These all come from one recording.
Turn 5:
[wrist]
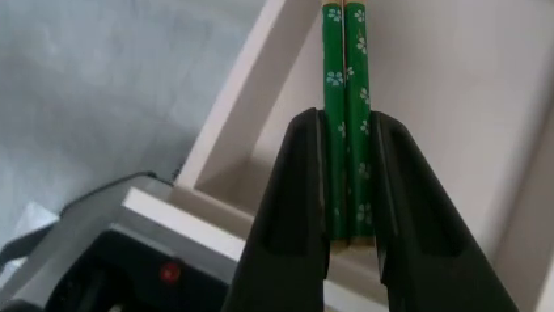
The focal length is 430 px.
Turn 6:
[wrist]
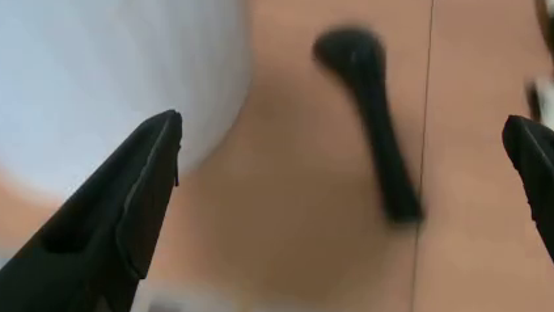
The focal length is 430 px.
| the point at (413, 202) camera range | 10 inches. |
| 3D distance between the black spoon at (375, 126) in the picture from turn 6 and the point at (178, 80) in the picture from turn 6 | 5 inches. |
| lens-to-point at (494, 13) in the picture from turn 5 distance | 21 inches. |
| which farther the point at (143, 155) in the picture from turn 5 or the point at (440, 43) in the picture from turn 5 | The point at (143, 155) in the picture from turn 5. |
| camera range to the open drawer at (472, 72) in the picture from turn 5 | 21 inches. |
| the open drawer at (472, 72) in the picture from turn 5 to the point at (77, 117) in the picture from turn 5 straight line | 34 inches. |
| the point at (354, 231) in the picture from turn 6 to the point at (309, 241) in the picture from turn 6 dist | 1 inch. |
